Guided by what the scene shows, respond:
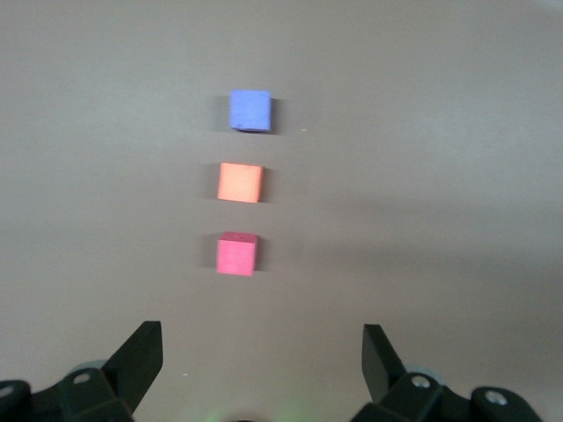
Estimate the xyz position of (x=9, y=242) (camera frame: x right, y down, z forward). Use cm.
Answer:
(-51.0, 5.1, 62.6)

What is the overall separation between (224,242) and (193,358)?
27.2cm

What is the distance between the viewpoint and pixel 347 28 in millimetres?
565

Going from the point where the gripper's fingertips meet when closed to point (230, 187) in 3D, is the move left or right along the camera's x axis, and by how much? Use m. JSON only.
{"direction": "left", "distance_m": 0.078}

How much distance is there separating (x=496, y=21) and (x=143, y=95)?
23.95 inches

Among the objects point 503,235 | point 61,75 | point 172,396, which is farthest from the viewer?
point 172,396

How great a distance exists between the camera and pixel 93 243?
628mm

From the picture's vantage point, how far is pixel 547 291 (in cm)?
65.3

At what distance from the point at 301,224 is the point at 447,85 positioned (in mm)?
350

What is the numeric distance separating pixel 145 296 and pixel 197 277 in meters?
0.109

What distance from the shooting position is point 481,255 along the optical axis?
64.0cm

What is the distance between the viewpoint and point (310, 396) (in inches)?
27.17

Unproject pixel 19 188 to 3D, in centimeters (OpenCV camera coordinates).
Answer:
(-47.6, -4.7, 60.9)

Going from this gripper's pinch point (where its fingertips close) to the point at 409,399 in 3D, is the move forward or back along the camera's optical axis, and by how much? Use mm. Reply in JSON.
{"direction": "back", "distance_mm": 67}

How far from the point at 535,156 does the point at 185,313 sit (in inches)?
27.89

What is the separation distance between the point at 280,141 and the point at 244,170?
9.5cm

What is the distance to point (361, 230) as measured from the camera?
0.629 m

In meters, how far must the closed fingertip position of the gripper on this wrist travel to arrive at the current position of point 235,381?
0.592

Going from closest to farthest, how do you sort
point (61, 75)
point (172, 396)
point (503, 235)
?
point (61, 75) < point (503, 235) < point (172, 396)

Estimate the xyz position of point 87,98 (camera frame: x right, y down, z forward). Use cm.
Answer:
(-33.9, -20.1, 58.2)

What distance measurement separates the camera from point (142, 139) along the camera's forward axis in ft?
1.954

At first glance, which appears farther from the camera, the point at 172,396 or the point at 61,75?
the point at 172,396

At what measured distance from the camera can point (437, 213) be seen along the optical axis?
2.048 ft

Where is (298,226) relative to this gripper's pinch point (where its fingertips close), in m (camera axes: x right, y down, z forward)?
(0.037, -0.041, 0.463)

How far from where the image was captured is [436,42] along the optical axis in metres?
0.571

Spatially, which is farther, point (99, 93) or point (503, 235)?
point (503, 235)
